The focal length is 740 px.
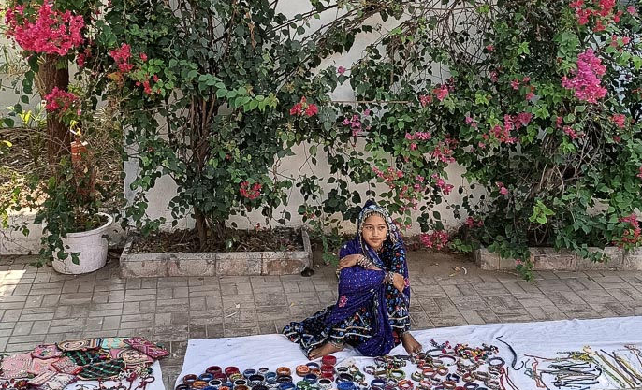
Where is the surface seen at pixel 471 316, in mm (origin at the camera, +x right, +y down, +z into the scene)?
(1040, 845, 5206)

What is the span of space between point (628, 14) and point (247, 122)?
2841 mm

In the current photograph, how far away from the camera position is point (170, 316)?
501cm

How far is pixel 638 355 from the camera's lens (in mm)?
4723

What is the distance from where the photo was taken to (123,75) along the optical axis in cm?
510

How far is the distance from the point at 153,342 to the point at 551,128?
328cm

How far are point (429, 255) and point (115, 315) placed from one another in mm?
2645

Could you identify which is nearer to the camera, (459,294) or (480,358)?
(480,358)

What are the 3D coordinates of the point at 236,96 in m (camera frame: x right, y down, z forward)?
(-0.57, -0.66, 5.00)

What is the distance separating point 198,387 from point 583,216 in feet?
10.8

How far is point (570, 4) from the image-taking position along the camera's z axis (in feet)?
17.6

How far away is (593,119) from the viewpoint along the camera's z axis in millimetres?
5471

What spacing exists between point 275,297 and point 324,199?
114 cm

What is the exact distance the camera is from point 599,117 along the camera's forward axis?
5453mm

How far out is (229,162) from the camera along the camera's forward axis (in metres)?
5.46

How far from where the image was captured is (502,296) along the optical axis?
18.3 feet

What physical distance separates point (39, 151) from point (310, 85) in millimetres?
2288

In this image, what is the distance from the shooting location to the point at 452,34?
588 cm

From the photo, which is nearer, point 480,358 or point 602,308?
point 480,358

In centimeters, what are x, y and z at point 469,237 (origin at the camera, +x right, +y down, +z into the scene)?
(123, 35, 622)
